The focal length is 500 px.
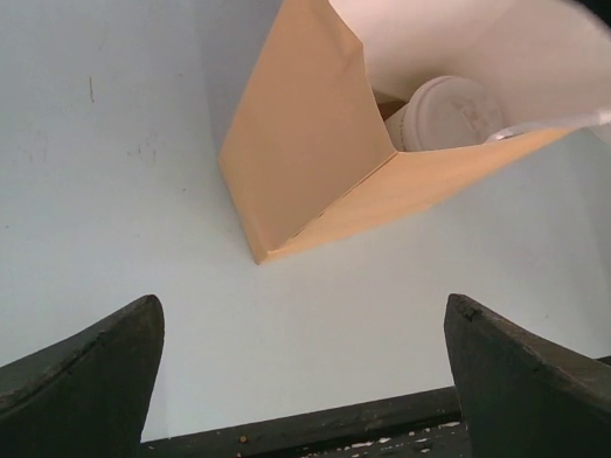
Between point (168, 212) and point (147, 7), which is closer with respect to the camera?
point (168, 212)

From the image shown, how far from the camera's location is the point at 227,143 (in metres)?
0.44

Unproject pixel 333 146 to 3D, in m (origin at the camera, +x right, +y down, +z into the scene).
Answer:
(0.015, -0.045, 0.277)

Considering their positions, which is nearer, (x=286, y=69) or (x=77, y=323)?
(x=286, y=69)

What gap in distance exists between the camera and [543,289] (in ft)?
1.90

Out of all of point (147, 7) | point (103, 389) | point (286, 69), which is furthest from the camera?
point (147, 7)

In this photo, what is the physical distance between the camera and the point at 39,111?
17.51 inches

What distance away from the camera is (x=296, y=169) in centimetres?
32.7

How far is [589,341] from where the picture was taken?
1.911 feet

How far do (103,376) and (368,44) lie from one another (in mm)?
335

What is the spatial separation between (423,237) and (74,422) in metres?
0.48

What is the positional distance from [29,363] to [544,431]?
0.308 ft

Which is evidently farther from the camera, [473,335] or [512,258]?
[512,258]

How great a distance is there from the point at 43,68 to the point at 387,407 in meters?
0.45

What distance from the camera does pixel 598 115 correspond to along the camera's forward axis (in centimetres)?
29.8

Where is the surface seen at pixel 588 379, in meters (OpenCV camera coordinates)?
(0.047, 0.025, 0.082)

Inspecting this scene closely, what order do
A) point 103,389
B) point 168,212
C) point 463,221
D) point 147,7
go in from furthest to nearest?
point 463,221 → point 147,7 → point 168,212 → point 103,389

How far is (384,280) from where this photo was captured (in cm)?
51.4

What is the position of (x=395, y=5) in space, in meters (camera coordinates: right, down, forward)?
(0.061, -0.150, 0.341)

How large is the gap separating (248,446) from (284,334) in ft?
0.34

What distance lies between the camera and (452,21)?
38.6 centimetres

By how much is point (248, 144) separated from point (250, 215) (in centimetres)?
7.3

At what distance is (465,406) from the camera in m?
0.13
